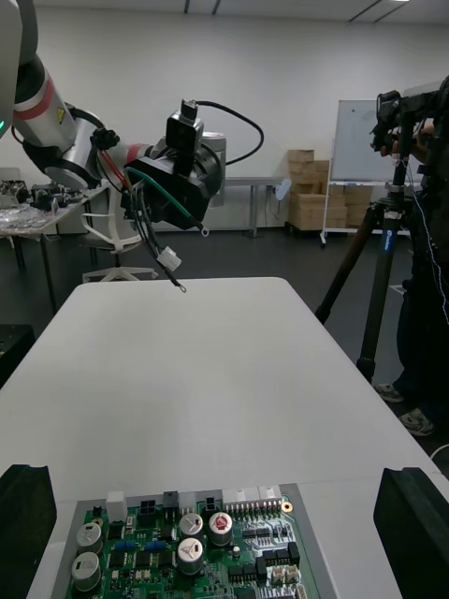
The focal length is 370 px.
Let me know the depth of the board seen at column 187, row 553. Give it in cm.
26 centimeters
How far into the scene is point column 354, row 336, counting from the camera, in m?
2.53 meters
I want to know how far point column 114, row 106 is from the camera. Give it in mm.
4425 millimeters
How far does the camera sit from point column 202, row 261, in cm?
407 centimeters
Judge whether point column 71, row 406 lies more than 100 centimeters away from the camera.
no
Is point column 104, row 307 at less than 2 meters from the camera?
yes
